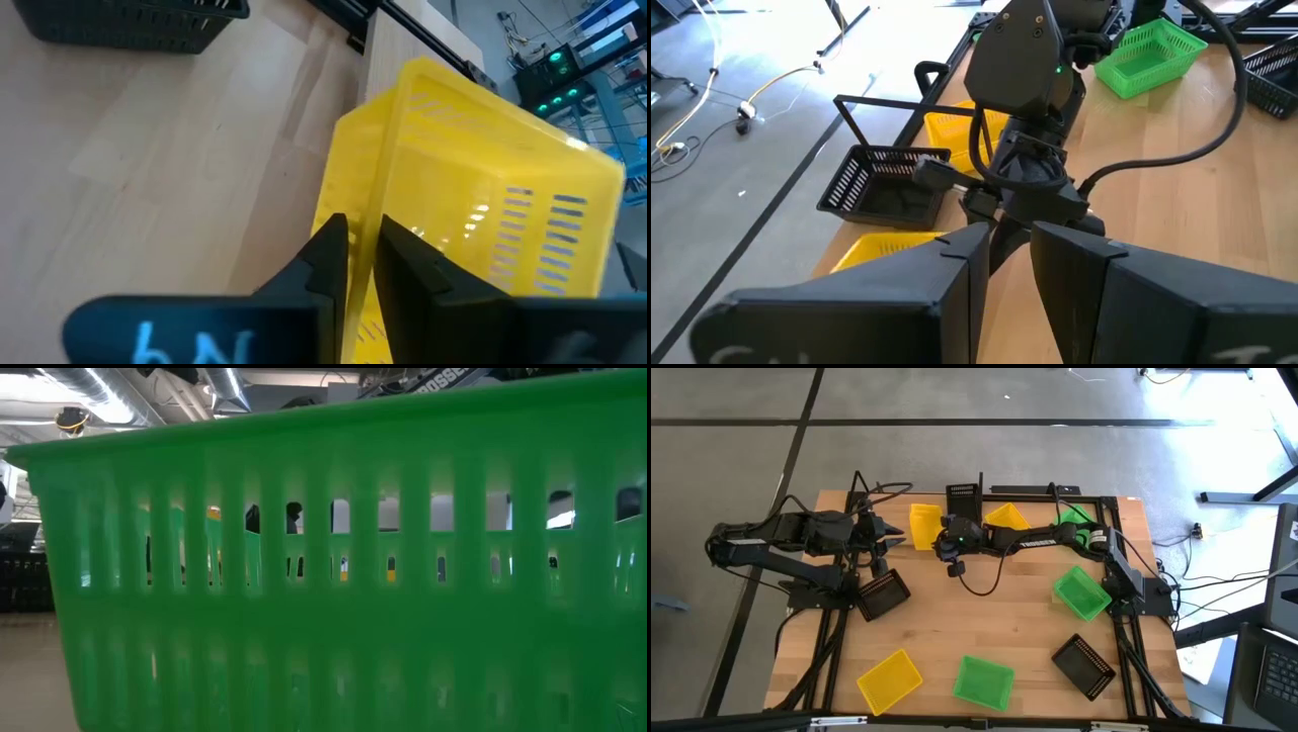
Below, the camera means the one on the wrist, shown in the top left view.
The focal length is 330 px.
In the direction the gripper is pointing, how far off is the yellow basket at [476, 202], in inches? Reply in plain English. Only counting the approach direction, the yellow basket at [476, 202] is forward of the fingertip plane by 3.4 inches.
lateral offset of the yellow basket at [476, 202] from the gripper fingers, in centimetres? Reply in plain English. The TCP must translate sideways to align with the yellow basket at [476, 202], by 8.3 centimetres to the right.
